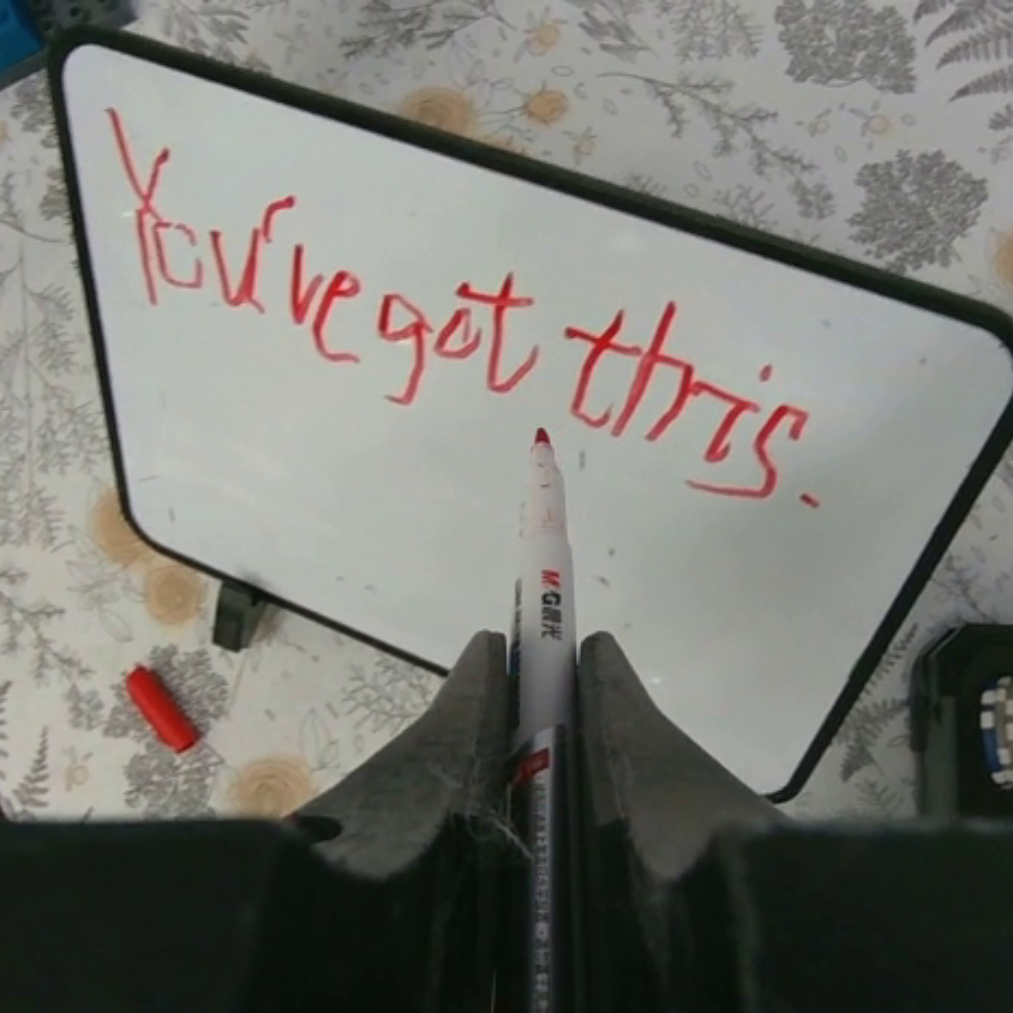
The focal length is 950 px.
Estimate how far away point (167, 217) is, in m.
0.306
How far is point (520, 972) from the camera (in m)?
0.091
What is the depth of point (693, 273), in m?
0.253
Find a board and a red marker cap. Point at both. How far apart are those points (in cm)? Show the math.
Board: pixel (383, 295), depth ≈ 29.3 cm
Red marker cap: pixel (145, 686), depth ≈ 41.7 cm
Gap in the image plane ≈ 19.0 cm
Depth gap = 41.7 - 29.3 = 12.4 cm
Distance = sqrt(gap in the image plane^2 + depth gap^2) = sqrt(19.0^2 + 12.4^2) = 22.7 cm
